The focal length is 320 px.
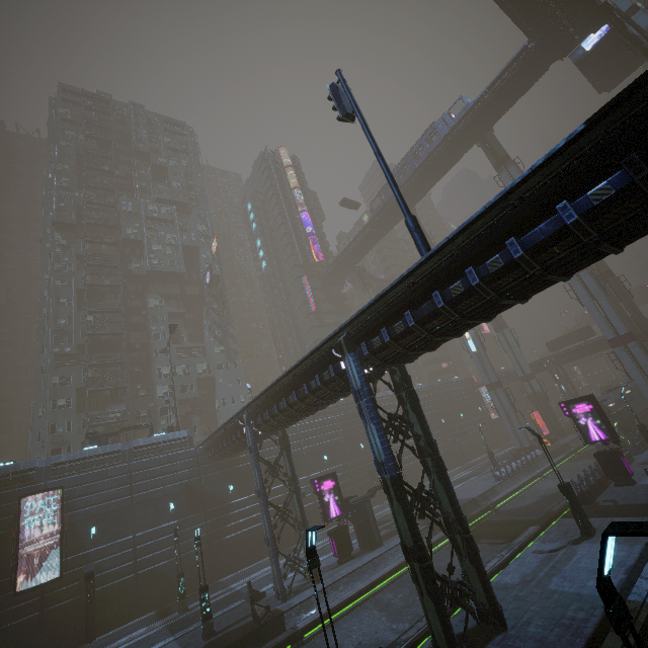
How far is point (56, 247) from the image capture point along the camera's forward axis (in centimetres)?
4959

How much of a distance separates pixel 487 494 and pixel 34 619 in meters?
37.9

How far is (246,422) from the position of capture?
24.5 metres

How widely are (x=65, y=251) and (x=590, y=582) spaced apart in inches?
2610

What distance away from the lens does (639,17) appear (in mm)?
33250

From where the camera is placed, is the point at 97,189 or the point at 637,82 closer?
the point at 637,82

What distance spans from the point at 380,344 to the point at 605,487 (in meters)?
22.3

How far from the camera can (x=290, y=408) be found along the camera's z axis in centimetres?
1919

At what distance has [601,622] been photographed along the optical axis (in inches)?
420

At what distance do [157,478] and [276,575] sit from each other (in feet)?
53.8

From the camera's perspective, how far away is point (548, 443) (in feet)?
147

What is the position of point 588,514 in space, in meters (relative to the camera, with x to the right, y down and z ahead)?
(15.63, 11.27, 19.12)

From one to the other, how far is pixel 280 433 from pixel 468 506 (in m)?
18.8

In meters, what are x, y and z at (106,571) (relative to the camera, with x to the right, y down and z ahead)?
(-17.63, 20.09, 26.30)

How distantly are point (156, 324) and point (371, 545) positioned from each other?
44.1 metres

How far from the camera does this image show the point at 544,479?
111 ft

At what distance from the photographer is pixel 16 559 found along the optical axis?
23.9 m

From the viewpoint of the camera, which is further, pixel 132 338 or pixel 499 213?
pixel 132 338

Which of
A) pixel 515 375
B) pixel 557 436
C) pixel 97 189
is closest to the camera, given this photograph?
pixel 557 436

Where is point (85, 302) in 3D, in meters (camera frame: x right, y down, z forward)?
(-33.42, -3.05, 45.41)

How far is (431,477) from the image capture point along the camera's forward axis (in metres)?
13.3

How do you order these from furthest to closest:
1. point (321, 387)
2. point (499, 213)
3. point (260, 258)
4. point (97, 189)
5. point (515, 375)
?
point (260, 258) → point (515, 375) → point (97, 189) → point (321, 387) → point (499, 213)
